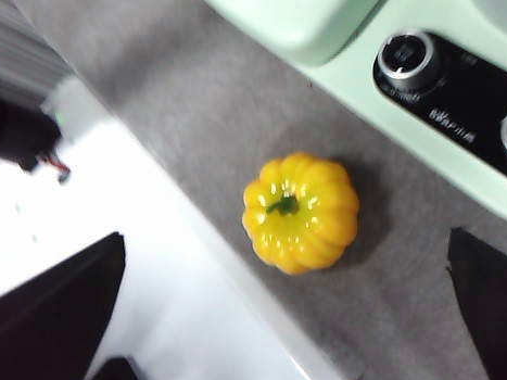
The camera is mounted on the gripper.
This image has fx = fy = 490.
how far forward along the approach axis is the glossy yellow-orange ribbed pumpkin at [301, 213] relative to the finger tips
Roughly 0.172 m ahead of the tips.
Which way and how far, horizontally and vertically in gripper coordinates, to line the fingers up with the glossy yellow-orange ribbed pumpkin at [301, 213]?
It's 0.009 m to the right and 0.094 m down in the gripper's frame.
